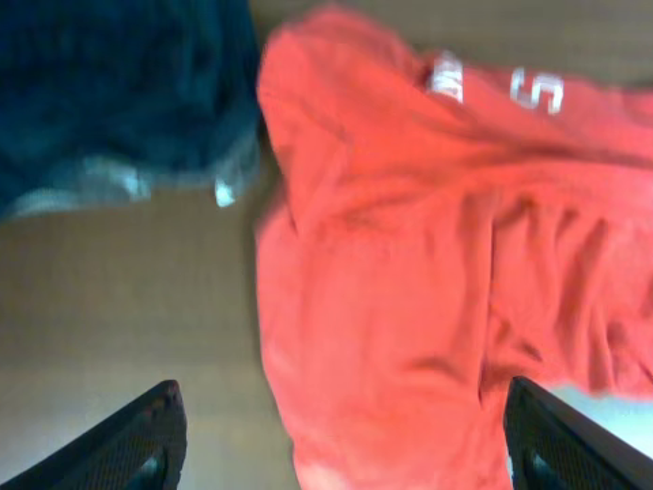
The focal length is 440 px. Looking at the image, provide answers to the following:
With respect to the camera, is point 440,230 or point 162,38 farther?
point 440,230

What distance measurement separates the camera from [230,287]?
41.6 centimetres

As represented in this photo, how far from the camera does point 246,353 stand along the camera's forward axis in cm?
41.5

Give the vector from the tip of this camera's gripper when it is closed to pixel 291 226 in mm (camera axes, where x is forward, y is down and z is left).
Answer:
(302, -50, 34)

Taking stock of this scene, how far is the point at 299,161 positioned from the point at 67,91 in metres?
0.19

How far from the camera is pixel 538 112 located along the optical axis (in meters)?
0.41

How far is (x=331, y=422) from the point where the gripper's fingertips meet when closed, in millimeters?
347

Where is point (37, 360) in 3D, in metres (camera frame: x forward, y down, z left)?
(0.411, 0.105, 0.262)

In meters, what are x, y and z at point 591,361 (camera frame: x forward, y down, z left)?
(0.422, 0.115, -0.262)

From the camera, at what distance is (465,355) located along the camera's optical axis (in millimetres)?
419

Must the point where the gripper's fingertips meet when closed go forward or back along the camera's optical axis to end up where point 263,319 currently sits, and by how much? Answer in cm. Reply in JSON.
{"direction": "forward", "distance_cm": 30.5}

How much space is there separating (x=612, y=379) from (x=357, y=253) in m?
0.28

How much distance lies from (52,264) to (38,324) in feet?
0.18

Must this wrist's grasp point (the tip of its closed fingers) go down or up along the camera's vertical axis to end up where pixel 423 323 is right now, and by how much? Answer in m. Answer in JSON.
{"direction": "down", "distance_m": 0.041}

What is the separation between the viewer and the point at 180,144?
0.34 metres

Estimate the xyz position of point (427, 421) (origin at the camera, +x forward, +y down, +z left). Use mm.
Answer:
(418, 169, -97)

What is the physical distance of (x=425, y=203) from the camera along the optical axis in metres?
0.41

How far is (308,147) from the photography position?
386 mm

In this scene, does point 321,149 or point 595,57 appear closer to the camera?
point 321,149

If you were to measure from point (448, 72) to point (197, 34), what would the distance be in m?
0.22

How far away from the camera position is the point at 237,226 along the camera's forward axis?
16.43 inches

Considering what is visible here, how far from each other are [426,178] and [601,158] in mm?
188

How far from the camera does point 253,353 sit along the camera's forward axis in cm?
41.5

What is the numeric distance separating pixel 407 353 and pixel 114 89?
0.34 m

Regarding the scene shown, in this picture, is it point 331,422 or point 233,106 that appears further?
point 331,422
